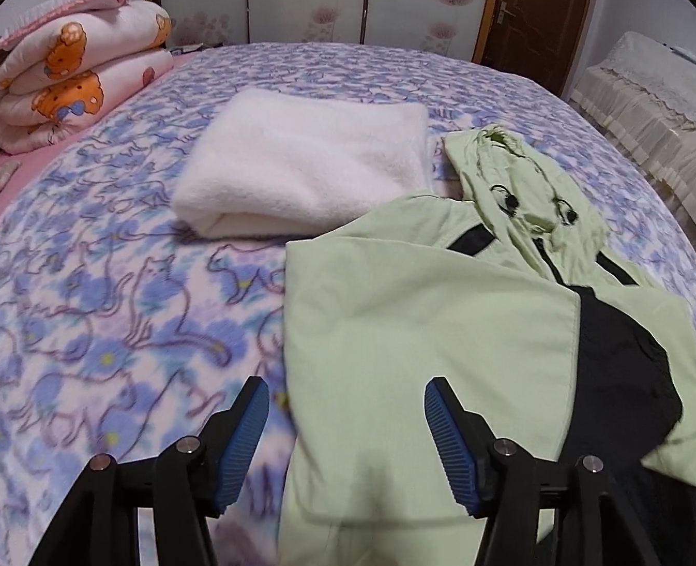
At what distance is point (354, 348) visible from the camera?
0.21 m

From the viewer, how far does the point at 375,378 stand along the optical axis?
19.8 centimetres

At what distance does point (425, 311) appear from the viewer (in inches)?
9.28

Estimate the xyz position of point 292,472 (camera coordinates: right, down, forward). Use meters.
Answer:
(-0.031, 0.107, 0.156)

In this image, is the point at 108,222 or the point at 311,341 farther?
the point at 108,222

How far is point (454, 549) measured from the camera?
0.14m

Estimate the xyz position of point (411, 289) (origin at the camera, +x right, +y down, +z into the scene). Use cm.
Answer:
(4.7, 0.5, 23.5)

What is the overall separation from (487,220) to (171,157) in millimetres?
440

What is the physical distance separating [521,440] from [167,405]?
0.27 metres

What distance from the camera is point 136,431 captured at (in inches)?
6.95

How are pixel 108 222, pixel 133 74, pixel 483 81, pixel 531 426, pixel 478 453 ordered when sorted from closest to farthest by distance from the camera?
pixel 478 453 → pixel 531 426 → pixel 108 222 → pixel 133 74 → pixel 483 81

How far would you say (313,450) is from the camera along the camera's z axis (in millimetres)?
167

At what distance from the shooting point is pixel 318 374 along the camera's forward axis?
0.641 ft

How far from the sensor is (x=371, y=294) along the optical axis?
0.23 m

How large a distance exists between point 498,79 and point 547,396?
3.827ft

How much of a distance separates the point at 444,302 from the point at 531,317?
0.320 ft

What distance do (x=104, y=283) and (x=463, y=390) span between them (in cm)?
34.3

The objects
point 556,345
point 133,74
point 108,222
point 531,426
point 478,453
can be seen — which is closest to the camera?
point 478,453

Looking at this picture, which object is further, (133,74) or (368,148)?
(133,74)

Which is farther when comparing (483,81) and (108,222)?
(483,81)

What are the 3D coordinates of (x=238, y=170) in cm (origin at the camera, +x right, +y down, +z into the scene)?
(-10.3, -10.7, 27.7)

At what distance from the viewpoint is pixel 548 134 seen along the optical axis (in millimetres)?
591
